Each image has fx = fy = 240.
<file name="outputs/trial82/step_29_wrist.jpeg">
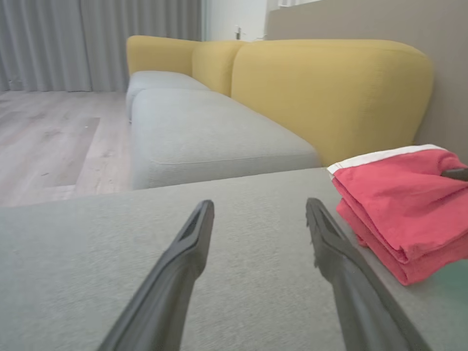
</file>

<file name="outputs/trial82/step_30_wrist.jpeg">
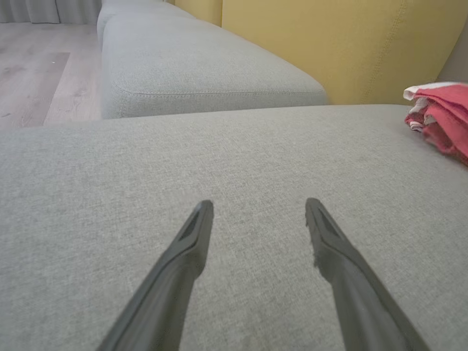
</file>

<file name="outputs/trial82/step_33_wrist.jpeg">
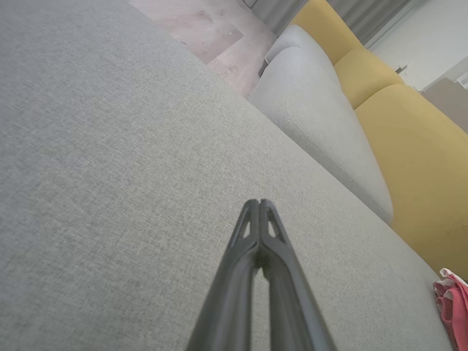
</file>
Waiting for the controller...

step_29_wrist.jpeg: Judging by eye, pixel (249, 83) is 137.3 centimeters from the camera.
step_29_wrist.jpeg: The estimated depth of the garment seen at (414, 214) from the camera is 24.5 centimeters.
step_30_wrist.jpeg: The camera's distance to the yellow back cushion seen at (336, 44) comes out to 66.6 centimeters.
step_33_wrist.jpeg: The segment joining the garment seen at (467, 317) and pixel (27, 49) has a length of 65.5 centimeters.
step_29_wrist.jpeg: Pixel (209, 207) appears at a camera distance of 10.0 centimeters.
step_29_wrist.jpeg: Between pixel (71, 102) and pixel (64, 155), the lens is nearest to pixel (64, 155).
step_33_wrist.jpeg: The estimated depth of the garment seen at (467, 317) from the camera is 33.3 centimeters.
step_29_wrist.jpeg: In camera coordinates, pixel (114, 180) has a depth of 119.2 centimeters.
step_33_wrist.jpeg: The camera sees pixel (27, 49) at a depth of 19.3 centimeters.
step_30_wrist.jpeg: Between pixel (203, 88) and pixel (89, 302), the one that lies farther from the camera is pixel (203, 88).
